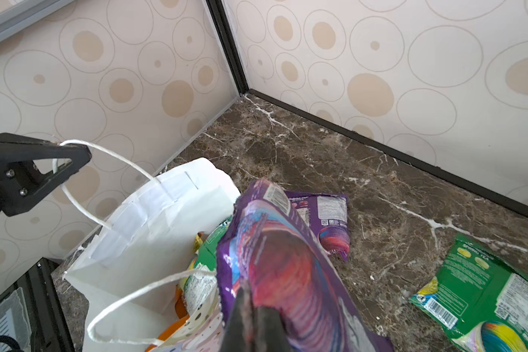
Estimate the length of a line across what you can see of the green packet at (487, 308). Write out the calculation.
Real size ~ 13.7 cm
Edges: (460, 349), (514, 271)
Size in the image = sqrt((514 - 460)**2 + (349 - 271)**2) = 95 px
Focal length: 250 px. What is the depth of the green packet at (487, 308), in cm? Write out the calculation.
Depth = focal length * real size / size in the image = 250 * 13.7 / 95 = 36.1 cm
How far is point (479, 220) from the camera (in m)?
0.444
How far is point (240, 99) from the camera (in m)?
0.826
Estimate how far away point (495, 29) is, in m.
0.340
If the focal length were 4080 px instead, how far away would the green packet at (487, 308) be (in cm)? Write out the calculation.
Depth = focal length * real size / size in the image = 4080 * 13.7 / 95 = 588.4 cm
